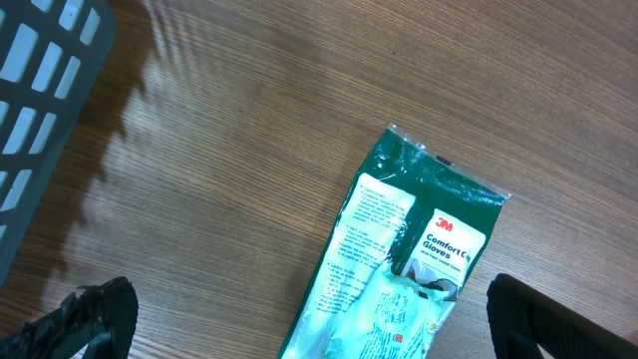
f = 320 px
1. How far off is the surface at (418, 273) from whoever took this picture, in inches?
11in.
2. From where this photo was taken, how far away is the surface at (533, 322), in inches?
3in.
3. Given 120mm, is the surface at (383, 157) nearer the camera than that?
No.
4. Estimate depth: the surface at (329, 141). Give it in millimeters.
275mm.
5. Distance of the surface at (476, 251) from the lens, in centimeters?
28cm.
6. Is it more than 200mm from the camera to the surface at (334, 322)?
Yes.
